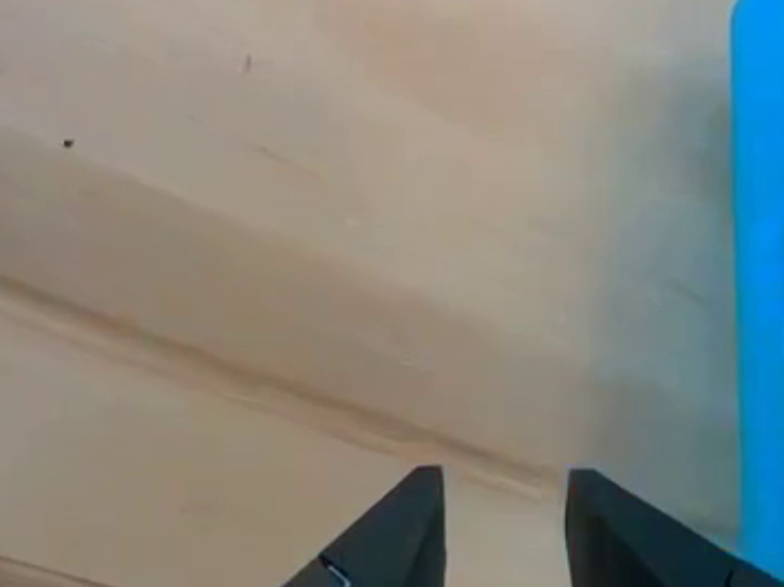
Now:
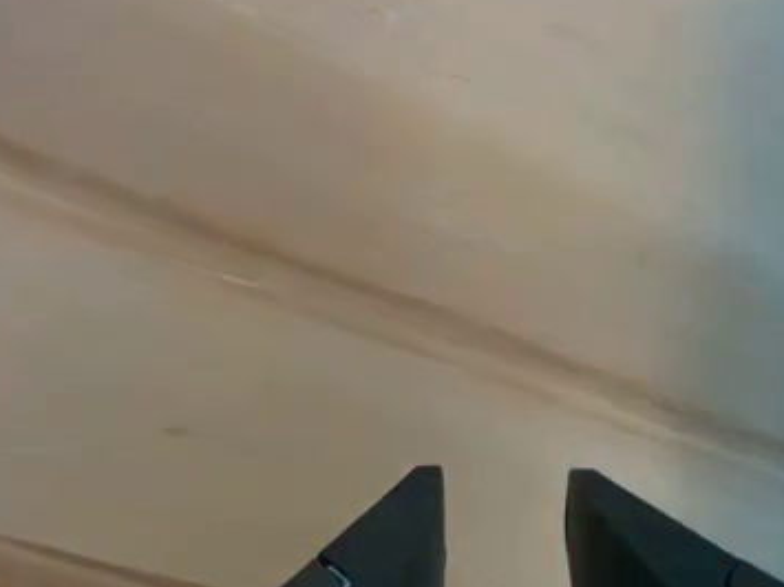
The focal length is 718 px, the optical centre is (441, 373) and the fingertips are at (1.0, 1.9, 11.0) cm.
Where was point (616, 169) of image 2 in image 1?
[525, 316]
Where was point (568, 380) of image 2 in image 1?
[485, 465]
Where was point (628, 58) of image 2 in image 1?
[529, 241]
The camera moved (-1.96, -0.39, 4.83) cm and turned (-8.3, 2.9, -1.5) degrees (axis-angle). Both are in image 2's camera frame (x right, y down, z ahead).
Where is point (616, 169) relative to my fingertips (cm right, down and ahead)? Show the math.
Match in image 1: (525, 316)
Lens distortion: small
Corrected for the turn = (525, 316) rotated by (8.3, -2.9, 1.5) degrees = (493, 212)
Shift in x = 493 - 616 = -123 px
Pixels from centre = 493 - 441 = 52 px
Depth = (focal length * move right - pixels from centre * move ahead) / shift = (718 * (-1.96) - 52 * 4.83) / (-123) = (-1407.28 - 251.16) / (-123) = -1658.44 / (-123) = 13.5 cm
Right of the camera = (x - centre x) * depth / focal length = (616 - 441) * 13.5 / 718 = 3.3 cm
Down from the camera = (y - centre y) * depth / focal length = (169 - 373) * 13.5 / 718 = -3.8 cm
Offset = (right, down, depth) - fingertips = (3.3, -3.8, 13.5) - (1.0, 1.9, 11.0) = (2.3, -5.7, 2.5) cm
Between the fingers? no
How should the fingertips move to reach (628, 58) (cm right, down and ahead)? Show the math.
Match in image 1: (529, 241)
Lens distortion: small
Corrected for the turn = (529, 241) rotated by (8.3, -2.9, 1.5) degrees = (500, 133)
Shift in x = 500 - 628 = -128 px
Pixels from centre = 500 - 441 = 59 px
Depth = (focal length * move right - pixels from centre * move ahead) / shift = (718 * (-1.96) - 59 * 4.83) / (-128) = (-1407.28 - 284.97) / (-128) = -1692.25 / (-128) = 13.2 cm
Right of the camera = (x - centre x) * depth / focal length = (628 - 441) * 13.2 / 718 = 3.4 cm
Down from the camera = (y - centre y) * depth / focal length = (58 - 373) * 13.2 / 718 = -5.8 cm
Offset = (right, down, depth) - fingertips = (3.4, -5.8, 13.2) - (1.0, 1.9, 11.0) = (2.4, -7.7, 2.2) cm
Between the fingers? no
